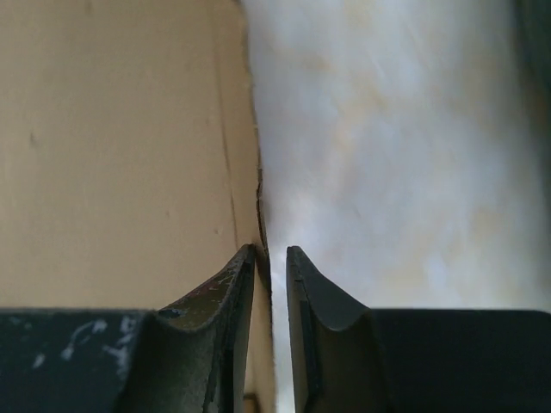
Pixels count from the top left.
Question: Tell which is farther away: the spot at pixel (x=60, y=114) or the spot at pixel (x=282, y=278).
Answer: the spot at pixel (x=282, y=278)

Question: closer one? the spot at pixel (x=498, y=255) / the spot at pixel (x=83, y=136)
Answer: the spot at pixel (x=83, y=136)

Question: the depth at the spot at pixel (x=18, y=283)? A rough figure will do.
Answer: 173 millimeters

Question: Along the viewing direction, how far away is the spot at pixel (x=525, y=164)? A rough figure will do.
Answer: 196 millimeters

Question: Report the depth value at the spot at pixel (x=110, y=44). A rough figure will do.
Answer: 151 millimeters

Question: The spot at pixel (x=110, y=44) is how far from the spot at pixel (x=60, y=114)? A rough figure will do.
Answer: 40 millimeters

